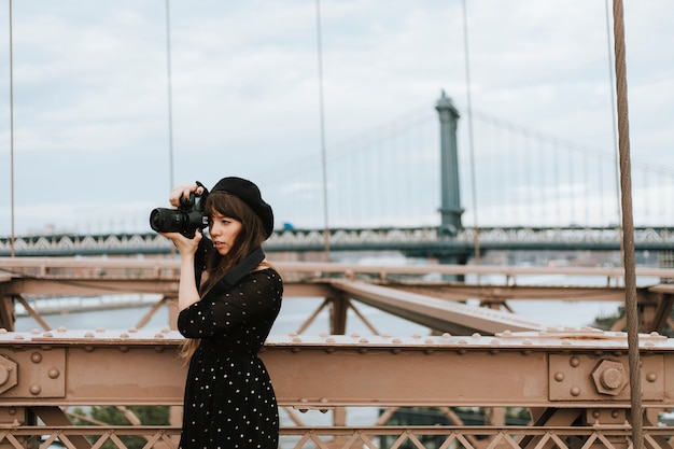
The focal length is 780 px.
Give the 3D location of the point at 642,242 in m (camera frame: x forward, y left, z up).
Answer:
(30.67, -12.07, -0.72)

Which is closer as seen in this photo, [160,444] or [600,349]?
[600,349]

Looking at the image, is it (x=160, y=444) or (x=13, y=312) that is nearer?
(x=160, y=444)

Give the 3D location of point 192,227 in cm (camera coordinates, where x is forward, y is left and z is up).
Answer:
(231, 43, -1)

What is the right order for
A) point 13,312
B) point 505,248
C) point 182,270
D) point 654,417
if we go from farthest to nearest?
point 505,248 > point 13,312 > point 654,417 > point 182,270

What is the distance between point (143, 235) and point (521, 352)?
86.9 feet

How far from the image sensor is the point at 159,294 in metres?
9.41

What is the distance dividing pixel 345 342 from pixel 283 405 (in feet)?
1.04

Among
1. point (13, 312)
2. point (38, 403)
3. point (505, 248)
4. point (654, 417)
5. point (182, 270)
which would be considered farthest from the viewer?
point (505, 248)

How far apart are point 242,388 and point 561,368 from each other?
3.95 feet

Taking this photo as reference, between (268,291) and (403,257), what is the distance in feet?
117

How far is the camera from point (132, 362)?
109 inches

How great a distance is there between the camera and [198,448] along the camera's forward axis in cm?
233

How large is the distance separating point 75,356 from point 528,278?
65659 millimetres

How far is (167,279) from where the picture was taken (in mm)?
9273

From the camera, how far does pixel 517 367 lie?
2826 mm

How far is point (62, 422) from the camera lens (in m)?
2.85

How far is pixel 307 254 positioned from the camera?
34.3 m

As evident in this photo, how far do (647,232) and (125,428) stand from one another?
34.1 meters

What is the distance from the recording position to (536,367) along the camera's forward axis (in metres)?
2.82

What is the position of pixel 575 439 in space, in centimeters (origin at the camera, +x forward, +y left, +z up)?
(293, -90, -81)

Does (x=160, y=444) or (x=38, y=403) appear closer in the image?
(x=38, y=403)

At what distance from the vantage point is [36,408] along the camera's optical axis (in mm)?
2828
